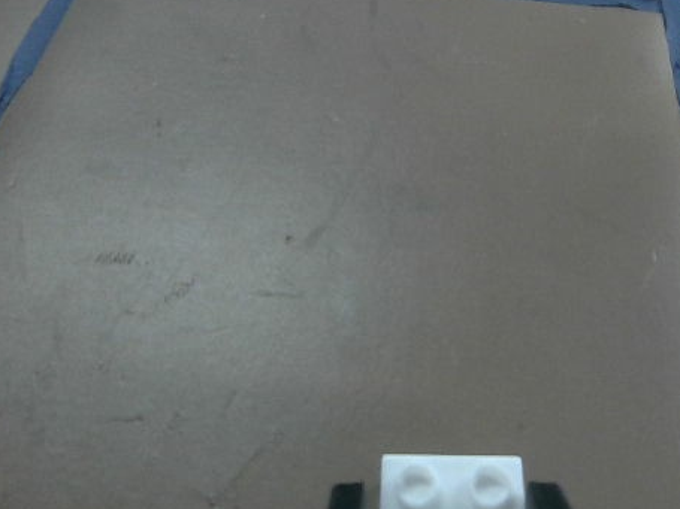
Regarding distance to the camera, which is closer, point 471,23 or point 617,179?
point 617,179

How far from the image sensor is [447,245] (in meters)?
0.212

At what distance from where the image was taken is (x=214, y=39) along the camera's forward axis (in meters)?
0.267

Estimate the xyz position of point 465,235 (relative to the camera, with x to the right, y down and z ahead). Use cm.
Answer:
(3.9, -0.6, 21.4)

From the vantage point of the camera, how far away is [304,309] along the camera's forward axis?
0.658 ft

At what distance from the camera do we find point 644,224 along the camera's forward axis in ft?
0.703

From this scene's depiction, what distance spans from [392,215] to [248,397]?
0.073m

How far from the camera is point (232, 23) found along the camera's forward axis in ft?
0.893

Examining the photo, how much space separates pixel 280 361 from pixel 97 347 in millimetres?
50

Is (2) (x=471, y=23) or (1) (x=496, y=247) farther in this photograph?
(2) (x=471, y=23)

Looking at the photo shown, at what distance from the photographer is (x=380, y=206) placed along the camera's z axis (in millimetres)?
221

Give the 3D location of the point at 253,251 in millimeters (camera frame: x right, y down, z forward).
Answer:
(-26, -1, 212)

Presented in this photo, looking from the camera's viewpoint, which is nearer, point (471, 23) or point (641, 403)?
point (641, 403)

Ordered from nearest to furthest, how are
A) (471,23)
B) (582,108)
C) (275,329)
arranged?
(275,329), (582,108), (471,23)

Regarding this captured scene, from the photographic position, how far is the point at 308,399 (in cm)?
18.5

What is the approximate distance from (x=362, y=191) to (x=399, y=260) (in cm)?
2.9

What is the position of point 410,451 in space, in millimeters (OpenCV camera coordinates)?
(18, 51, 176)

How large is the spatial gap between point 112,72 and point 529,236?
15.8cm

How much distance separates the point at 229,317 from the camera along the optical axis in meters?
0.200

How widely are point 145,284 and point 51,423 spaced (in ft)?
0.149

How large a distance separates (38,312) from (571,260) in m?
0.156

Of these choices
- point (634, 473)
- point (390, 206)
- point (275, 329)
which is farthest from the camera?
point (390, 206)

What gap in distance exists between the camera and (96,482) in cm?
17.4
